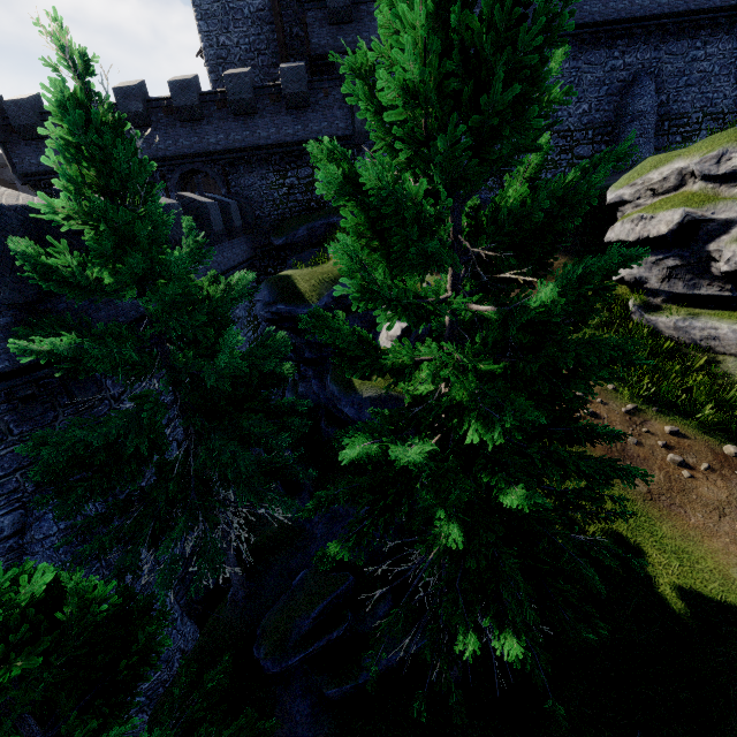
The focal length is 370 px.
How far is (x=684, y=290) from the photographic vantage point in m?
11.7

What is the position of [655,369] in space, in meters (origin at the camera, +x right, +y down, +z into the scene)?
(9.05, 0.02, 11.61)

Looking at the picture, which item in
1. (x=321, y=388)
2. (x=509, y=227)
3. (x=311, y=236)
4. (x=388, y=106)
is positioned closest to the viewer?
(x=388, y=106)

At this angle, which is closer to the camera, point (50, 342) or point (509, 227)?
point (509, 227)

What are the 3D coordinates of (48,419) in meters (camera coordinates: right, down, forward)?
(-7.70, 1.24, 8.88)

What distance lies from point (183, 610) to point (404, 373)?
13098mm

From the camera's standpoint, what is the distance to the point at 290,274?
53.0ft

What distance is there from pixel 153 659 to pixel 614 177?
25.1 m

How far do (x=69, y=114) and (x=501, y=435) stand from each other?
8121 mm

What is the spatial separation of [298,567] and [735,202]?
16262mm

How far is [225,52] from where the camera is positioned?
2356 centimetres

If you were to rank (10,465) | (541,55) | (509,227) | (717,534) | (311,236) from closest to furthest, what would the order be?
1. (541,55)
2. (509,227)
3. (717,534)
4. (10,465)
5. (311,236)

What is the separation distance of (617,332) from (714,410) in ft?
13.9

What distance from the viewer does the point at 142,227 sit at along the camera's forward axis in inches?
238

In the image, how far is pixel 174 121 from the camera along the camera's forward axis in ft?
68.2

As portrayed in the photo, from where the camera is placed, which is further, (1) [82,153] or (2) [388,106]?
(1) [82,153]

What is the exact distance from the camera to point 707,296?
1138cm

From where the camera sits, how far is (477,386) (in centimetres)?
420

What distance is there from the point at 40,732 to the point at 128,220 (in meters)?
6.84

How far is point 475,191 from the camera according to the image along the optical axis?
4.38 meters

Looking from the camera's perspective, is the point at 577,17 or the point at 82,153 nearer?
the point at 82,153

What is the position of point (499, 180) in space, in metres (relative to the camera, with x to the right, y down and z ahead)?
(9.03, -13.00, 25.45)

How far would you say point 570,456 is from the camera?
197 inches
